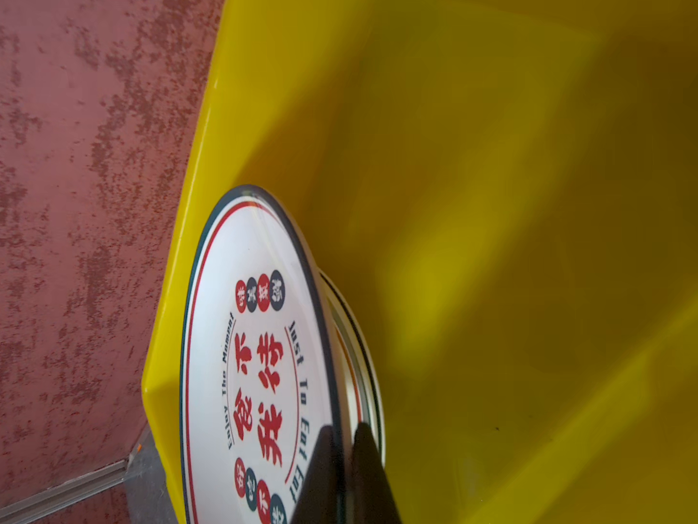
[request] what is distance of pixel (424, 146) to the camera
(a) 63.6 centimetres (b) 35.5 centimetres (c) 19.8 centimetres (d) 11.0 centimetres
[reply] (c) 19.8 centimetres
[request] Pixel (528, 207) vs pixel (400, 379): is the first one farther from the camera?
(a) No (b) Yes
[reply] (a) No
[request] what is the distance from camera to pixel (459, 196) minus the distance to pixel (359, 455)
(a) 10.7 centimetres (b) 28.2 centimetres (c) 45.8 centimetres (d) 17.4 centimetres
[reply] (a) 10.7 centimetres
